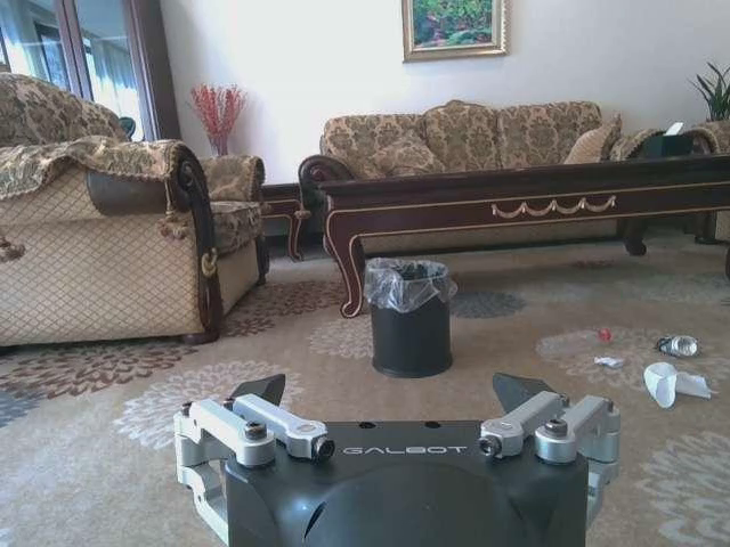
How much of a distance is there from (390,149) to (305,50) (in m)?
1.095

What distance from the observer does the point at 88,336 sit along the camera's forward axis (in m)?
1.508

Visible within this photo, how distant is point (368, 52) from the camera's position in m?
3.445

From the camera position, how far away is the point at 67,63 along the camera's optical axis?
9.962ft

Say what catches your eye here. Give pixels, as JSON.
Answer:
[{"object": "shiny ring", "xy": [681, 345]}]

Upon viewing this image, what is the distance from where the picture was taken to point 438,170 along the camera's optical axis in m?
3.087

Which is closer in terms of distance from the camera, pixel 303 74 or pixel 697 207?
pixel 697 207

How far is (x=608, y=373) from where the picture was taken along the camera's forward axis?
44.21 inches

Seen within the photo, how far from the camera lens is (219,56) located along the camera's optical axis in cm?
343.4

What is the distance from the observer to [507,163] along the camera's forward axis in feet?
10.629

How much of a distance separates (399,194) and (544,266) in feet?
3.658

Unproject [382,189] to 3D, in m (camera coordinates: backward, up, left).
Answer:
(-1.612, 0.322, -0.052)

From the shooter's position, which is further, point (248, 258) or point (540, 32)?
point (540, 32)

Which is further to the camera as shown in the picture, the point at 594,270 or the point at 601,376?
the point at 594,270

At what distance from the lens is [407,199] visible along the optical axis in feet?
5.336

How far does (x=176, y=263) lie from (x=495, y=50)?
10.062 feet

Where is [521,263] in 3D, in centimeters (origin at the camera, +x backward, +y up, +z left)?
(-242.0, 8.4, -82.8)

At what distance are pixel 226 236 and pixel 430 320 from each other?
91.2cm
